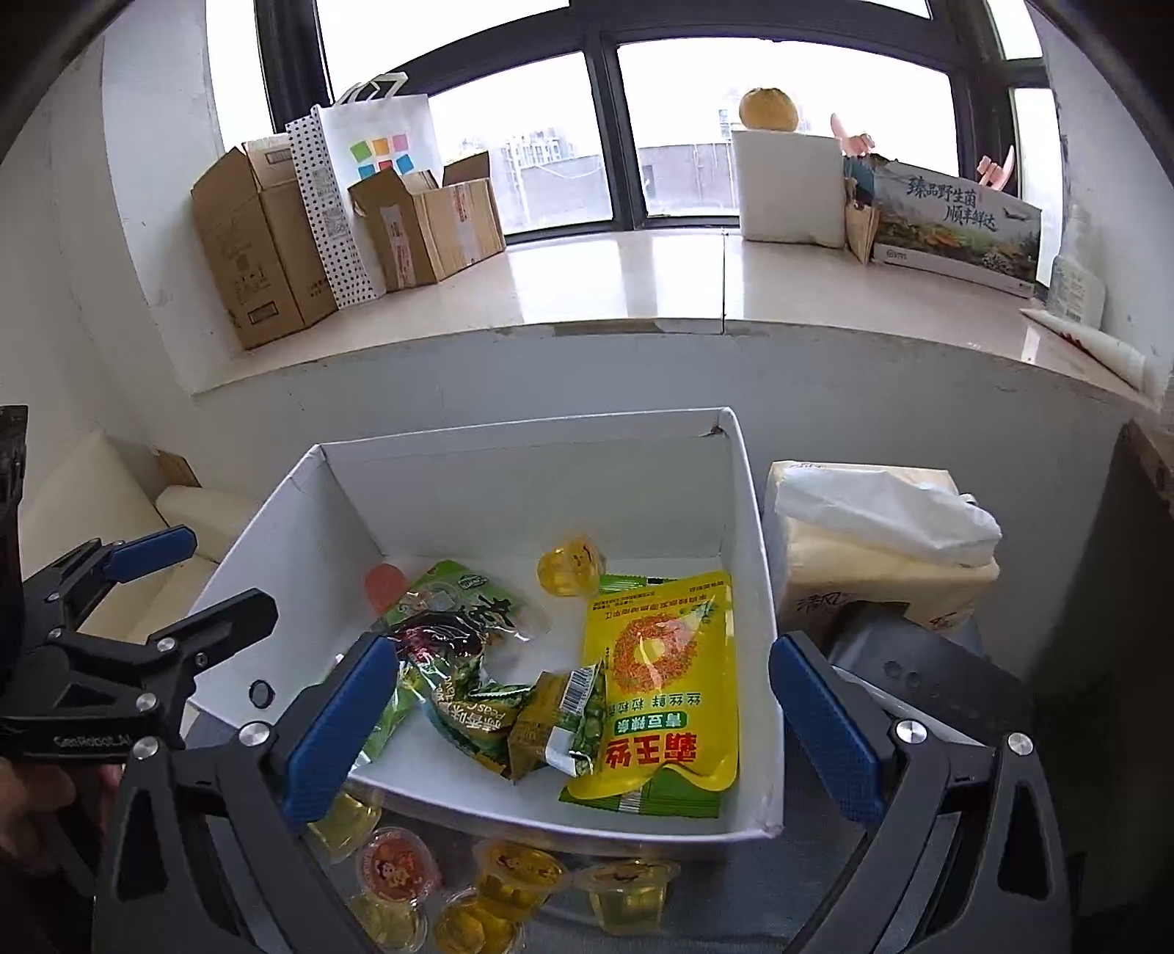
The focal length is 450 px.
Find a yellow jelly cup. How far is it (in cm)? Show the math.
Pixel: (571, 566)
Edges: (537, 566), (604, 570)
Size in pixels = sqrt((604 - 537)^2 + (570 - 566)^2) = 67 px
True size ≈ 4.5 cm
Depth = focal length * true size / size in pixels = 450 * 4.5 / 67 = 30.2 cm
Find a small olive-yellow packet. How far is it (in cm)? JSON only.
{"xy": [558, 720], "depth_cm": 19.8}
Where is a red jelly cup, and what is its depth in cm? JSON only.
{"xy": [384, 584], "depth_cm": 30.3}
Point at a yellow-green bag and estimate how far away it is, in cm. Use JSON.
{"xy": [661, 676], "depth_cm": 20.9}
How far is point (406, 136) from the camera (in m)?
0.603
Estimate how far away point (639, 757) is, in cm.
18.2
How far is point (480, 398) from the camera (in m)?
0.425
